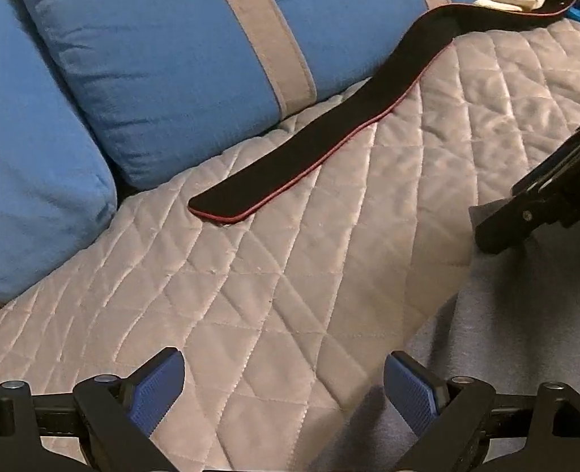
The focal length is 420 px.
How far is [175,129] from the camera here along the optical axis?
1.242 feet

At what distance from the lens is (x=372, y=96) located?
15.28 inches

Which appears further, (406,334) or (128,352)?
(128,352)

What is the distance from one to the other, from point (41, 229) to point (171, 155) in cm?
14.3

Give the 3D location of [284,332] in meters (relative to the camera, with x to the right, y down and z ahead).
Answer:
(-0.003, 0.056, 0.241)

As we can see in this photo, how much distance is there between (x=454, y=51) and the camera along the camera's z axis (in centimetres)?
38.5

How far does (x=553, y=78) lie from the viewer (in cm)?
32.2

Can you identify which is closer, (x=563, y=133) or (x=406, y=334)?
(x=406, y=334)

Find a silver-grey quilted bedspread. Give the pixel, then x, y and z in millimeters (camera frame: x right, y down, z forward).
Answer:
(257, 247), at (-23, 8, 305)

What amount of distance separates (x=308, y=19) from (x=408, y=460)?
406 mm

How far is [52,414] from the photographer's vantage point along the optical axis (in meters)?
0.08

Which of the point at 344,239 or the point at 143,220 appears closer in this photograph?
the point at 344,239

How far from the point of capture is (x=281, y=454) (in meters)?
0.18

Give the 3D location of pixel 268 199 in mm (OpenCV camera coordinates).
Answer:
(-17, -29, 338)

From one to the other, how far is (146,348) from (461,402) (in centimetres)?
21.3

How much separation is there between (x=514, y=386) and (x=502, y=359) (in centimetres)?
1.3

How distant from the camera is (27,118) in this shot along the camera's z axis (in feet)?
1.07

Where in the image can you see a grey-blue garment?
[569,332]

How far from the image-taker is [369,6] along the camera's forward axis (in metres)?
0.39
